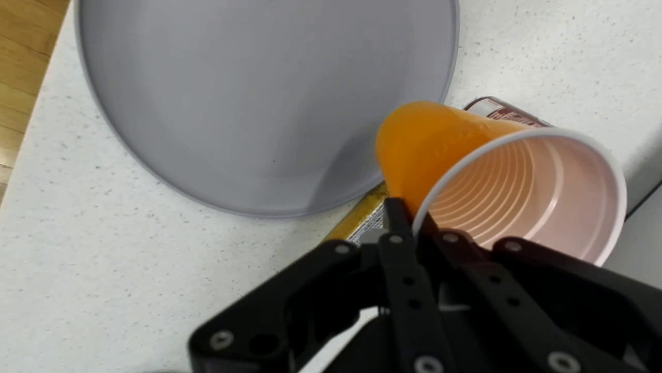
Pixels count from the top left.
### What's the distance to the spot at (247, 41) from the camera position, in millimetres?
267 mm

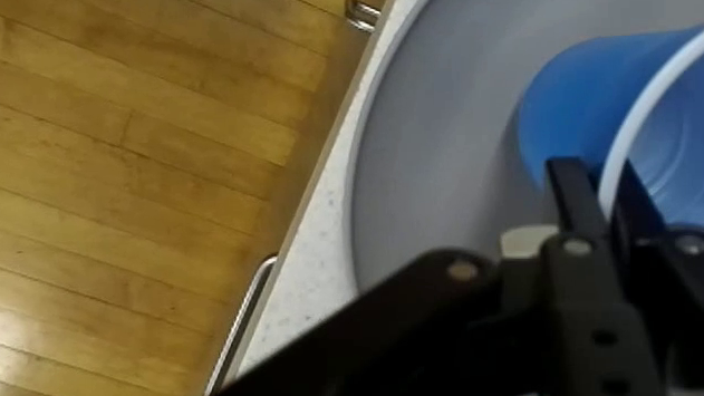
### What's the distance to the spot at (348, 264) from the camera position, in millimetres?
286 mm

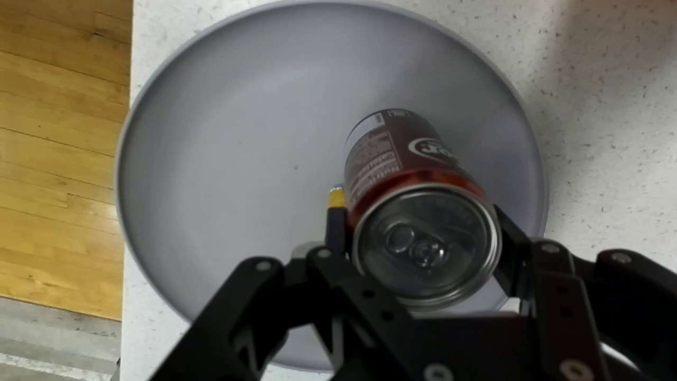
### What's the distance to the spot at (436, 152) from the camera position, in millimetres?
160 mm

